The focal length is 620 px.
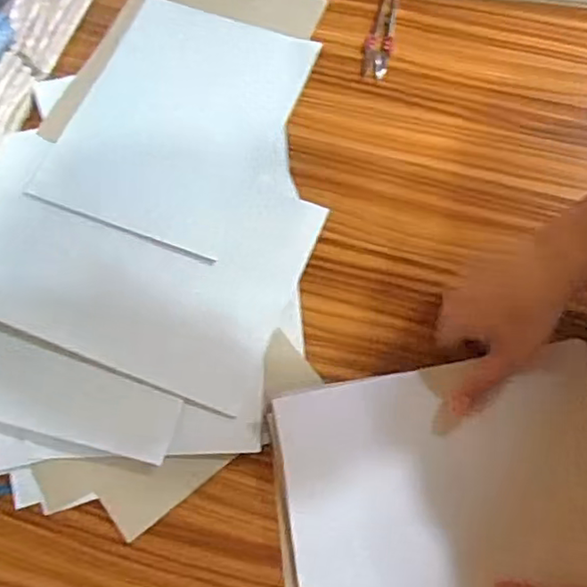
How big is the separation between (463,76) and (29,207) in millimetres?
435

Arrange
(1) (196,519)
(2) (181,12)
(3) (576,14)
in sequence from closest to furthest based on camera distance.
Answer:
(1) (196,519), (3) (576,14), (2) (181,12)

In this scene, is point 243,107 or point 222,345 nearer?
point 222,345

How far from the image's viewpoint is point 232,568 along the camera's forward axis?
51.5 cm

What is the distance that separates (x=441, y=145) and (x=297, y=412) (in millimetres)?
289

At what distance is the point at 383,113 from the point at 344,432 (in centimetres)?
31.2

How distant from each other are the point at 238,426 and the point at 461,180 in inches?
11.90

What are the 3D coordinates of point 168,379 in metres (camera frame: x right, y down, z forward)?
(-0.105, 0.074, 0.552)

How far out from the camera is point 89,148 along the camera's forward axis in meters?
0.622

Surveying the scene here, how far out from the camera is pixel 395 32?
62.4 centimetres

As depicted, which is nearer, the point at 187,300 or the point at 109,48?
the point at 187,300

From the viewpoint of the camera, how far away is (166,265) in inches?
22.83

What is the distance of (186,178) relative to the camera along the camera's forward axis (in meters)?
0.603

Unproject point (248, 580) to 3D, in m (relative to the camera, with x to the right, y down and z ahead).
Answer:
(-0.034, 0.231, 0.511)

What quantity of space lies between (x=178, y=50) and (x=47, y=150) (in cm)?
16.1

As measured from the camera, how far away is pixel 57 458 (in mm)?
554

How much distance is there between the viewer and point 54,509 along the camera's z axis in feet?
1.796

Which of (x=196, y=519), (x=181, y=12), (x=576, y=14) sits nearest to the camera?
(x=196, y=519)

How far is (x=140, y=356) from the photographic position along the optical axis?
0.562 metres

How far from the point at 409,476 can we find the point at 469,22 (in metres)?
0.452

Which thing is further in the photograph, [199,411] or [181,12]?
[181,12]

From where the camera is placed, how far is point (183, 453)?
533mm

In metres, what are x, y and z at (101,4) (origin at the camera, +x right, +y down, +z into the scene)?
(-0.201, -0.307, 0.683)
